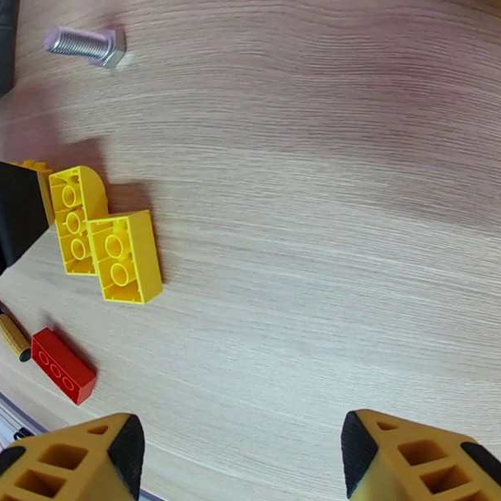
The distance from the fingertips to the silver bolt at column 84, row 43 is 7.5 inches.
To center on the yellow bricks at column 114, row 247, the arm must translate left.
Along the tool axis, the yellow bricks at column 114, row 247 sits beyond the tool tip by 4.3 inches.
